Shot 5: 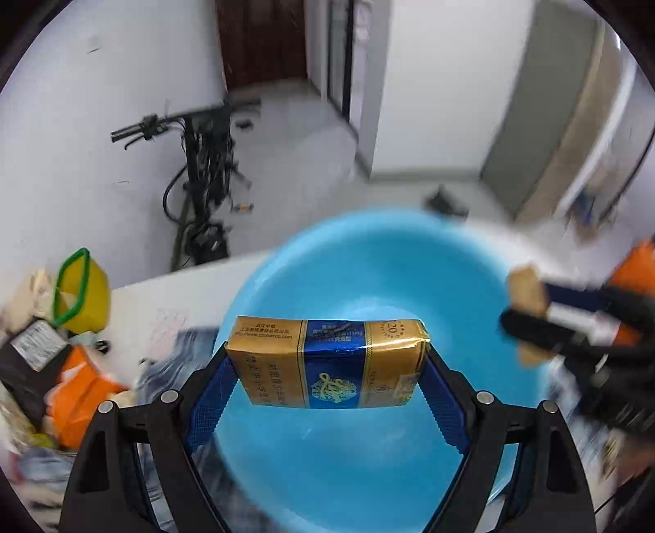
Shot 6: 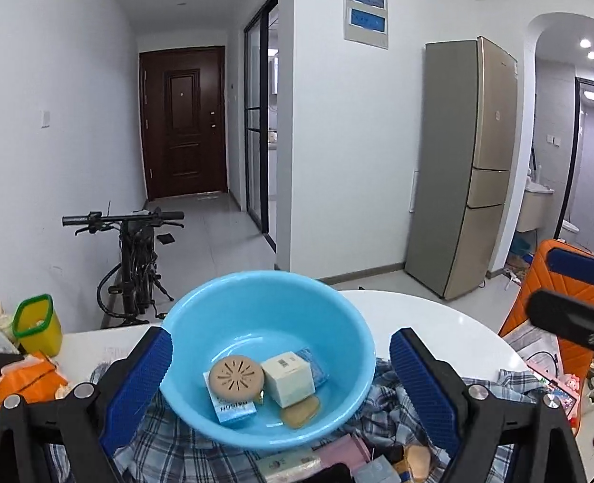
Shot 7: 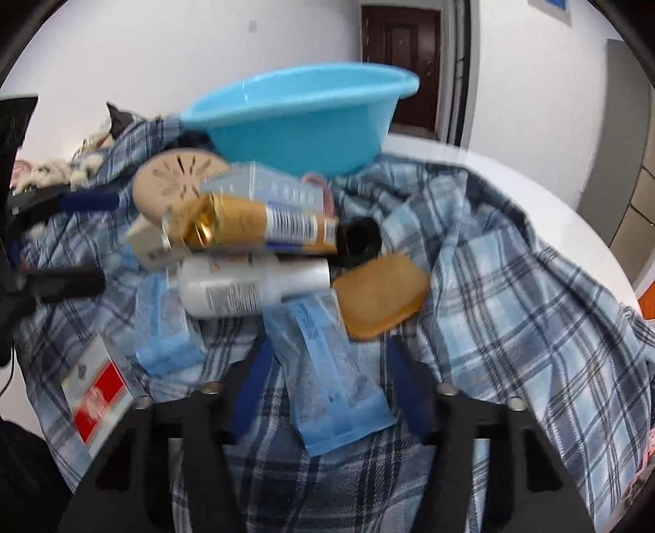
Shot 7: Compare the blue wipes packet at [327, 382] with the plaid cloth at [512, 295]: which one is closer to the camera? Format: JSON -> {"estimate": "blue wipes packet"}
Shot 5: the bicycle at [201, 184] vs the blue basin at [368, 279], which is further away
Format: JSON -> {"estimate": "bicycle"}
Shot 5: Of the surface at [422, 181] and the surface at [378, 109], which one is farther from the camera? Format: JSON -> {"estimate": "surface at [422, 181]"}
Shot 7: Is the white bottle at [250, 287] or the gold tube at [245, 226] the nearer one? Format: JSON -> {"estimate": "gold tube"}
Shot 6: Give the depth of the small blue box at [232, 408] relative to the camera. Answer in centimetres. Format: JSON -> {"estimate_cm": 35}
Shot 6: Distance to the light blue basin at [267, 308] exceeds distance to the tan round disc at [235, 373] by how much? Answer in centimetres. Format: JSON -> {"estimate_cm": 12}
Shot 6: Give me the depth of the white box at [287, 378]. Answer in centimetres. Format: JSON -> {"estimate_cm": 38}
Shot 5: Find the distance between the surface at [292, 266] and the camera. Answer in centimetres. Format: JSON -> {"estimate_cm": 21}
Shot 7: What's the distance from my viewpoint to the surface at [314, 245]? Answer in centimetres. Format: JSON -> {"estimate_cm": 13}
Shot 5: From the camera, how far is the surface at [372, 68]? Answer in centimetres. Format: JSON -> {"estimate_cm": 104}
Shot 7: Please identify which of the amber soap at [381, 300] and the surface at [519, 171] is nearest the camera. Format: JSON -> {"estimate": "amber soap at [381, 300]"}
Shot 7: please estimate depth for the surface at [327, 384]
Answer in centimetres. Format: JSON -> {"estimate_cm": 9}
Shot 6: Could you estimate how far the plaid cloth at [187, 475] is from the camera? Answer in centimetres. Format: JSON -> {"estimate_cm": 27}
